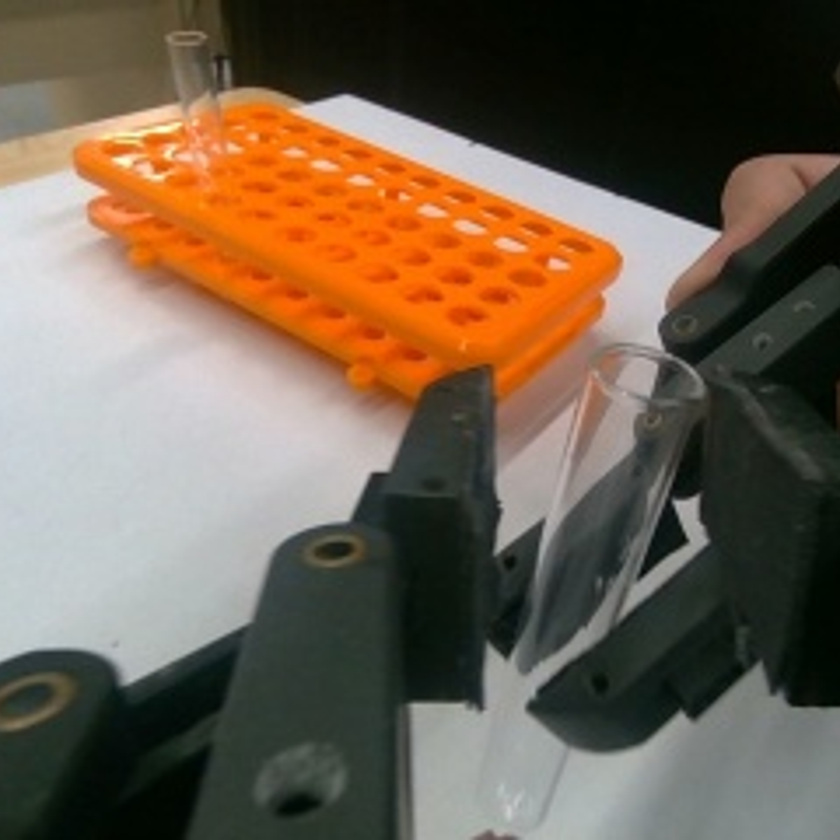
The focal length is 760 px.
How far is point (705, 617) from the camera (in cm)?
11.1
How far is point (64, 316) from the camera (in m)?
0.33
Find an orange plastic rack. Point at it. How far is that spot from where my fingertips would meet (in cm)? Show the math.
Where the fingertips would meet: at (592, 433), depth ≈ 11.2 cm
Orange plastic rack: at (418, 274), depth ≈ 31.2 cm
Forward = object depth − fingertip depth = 31.2 − 11.2 = 20.0 cm
Right of the fingertips ≈ -5.4 cm
Down from the fingertips ≈ -6.2 cm
Distance = √(forward² + right² + down²) = √(20.0² + (-5.4)² + (-6.2)²) = 21.6 cm
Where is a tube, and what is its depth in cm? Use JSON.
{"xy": [642, 404], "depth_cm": 9.1}
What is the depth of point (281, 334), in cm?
34.8
